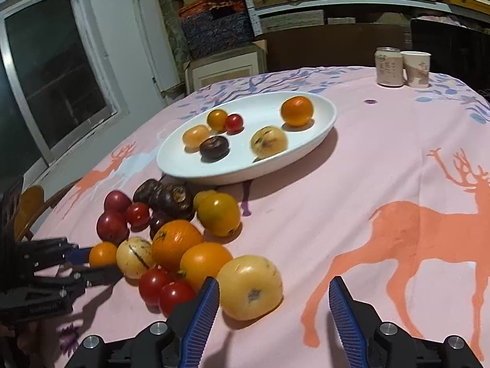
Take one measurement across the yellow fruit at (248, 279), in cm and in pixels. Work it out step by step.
Physical size ≈ 4.3 cm
Edges: (245, 254), (255, 320)
Size in the image = √((255 − 245)² + (320 − 254)²) = 67 px
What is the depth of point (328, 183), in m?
0.24
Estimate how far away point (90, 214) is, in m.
0.30
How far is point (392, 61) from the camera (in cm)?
40.0
